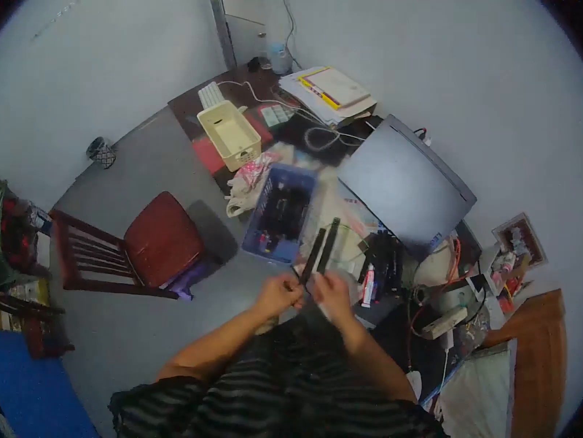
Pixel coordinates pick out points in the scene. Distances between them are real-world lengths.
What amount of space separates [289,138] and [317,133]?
0.11 meters

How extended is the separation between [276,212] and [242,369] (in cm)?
41.8

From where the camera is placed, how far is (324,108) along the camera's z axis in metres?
0.72

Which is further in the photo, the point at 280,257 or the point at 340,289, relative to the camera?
the point at 280,257

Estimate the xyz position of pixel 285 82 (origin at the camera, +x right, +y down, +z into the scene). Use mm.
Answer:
(-19, -538, 767)

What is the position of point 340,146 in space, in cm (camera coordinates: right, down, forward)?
(16.2, -24.0, 70.6)

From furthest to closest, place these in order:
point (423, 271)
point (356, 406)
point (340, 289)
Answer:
1. point (423, 271)
2. point (340, 289)
3. point (356, 406)

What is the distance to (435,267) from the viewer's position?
557 mm

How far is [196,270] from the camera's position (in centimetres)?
123.6

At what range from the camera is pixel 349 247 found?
1.969ft

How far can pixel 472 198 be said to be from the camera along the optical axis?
1.584 ft

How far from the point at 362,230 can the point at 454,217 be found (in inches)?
11.01

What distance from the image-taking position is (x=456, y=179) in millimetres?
494

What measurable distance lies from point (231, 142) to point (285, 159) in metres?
0.21

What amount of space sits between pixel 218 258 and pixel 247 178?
987 millimetres

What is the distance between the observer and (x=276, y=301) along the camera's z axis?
390mm

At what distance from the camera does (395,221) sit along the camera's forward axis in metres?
0.58

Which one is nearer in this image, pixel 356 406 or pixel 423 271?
pixel 356 406

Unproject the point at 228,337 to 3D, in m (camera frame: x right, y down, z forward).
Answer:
(-0.107, 0.202, 0.338)

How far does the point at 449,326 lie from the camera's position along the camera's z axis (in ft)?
1.52

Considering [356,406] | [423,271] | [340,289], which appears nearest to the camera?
[356,406]

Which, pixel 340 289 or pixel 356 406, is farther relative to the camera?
pixel 340 289

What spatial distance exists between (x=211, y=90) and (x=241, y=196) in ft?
2.21
